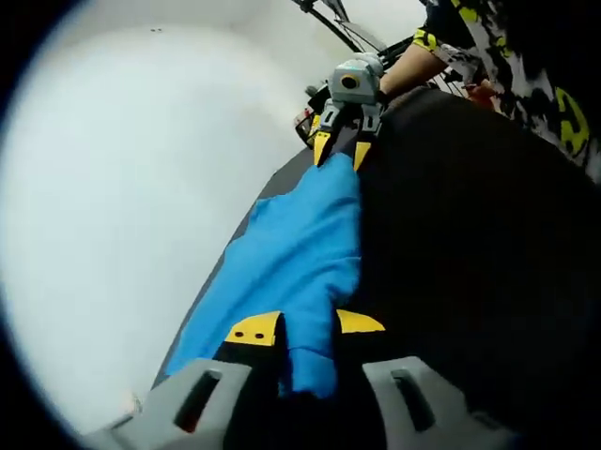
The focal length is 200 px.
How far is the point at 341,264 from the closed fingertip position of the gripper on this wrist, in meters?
0.037

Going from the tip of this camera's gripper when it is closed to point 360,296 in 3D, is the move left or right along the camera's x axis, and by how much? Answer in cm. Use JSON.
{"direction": "right", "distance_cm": 4.0}

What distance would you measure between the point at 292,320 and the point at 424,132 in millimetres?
245

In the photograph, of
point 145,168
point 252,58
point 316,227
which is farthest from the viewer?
point 252,58

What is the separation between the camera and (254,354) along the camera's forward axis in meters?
0.068

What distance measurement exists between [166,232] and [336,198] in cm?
50.8

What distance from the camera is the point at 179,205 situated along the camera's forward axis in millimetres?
522

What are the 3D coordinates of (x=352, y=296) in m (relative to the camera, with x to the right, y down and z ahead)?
(0.031, 0.046, 0.120)

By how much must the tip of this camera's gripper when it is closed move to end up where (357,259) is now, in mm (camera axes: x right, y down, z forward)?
(40, -26, 11)

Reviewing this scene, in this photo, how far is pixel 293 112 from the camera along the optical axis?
4.542ft

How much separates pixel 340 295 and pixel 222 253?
541 millimetres

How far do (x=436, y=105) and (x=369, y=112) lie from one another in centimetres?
11.3

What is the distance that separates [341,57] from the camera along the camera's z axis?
168.1 centimetres

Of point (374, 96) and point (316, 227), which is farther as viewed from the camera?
point (374, 96)

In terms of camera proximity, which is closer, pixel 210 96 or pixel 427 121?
pixel 427 121

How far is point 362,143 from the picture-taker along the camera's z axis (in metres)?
0.248

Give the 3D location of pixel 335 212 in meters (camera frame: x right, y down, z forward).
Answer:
(0.027, -0.011, 0.174)

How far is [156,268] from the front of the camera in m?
0.409

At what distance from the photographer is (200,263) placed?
515 millimetres

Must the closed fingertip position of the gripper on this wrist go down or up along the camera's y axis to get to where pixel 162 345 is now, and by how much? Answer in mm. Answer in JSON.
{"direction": "down", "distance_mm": 255}

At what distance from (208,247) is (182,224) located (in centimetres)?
10.9

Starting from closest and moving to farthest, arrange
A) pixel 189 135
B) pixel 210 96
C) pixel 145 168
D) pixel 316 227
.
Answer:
pixel 316 227 < pixel 145 168 < pixel 189 135 < pixel 210 96

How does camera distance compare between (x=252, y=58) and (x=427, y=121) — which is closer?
(x=427, y=121)

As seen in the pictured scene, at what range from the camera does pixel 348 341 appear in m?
0.074

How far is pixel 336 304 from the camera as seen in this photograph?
0.117 metres

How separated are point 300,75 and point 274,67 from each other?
15.88 inches

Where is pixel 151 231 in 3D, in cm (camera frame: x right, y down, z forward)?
(-42.3, 1.7, 43.1)
